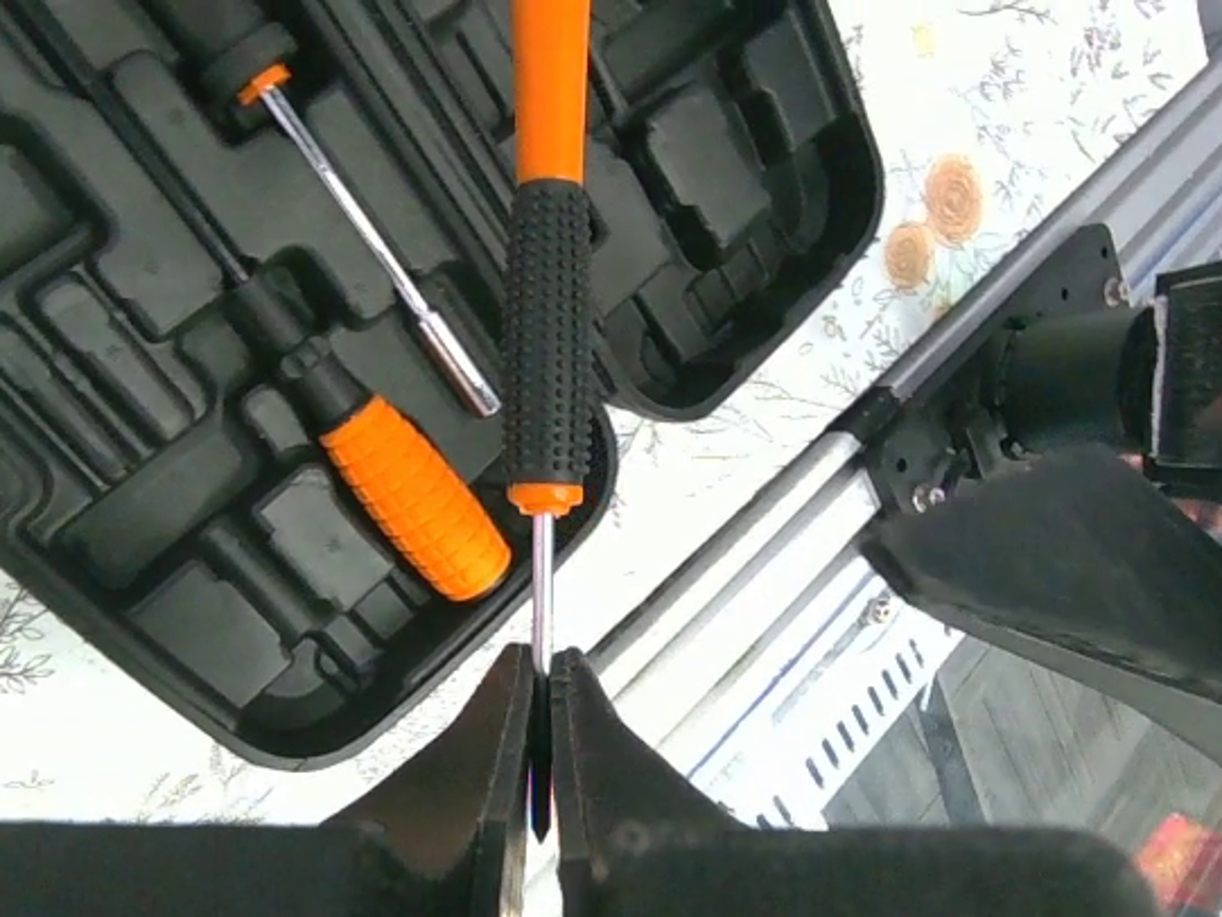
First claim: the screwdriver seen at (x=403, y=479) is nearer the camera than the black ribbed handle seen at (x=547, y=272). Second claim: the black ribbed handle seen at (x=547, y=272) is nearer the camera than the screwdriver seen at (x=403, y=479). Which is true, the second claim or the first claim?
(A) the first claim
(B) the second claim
B
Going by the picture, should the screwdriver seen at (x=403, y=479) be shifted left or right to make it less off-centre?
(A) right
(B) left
A
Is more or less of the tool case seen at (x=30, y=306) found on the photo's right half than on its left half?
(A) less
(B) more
A
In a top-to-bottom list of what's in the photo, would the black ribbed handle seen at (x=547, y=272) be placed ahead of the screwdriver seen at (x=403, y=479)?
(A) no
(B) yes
B
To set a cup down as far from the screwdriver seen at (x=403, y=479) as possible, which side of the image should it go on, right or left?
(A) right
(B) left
A
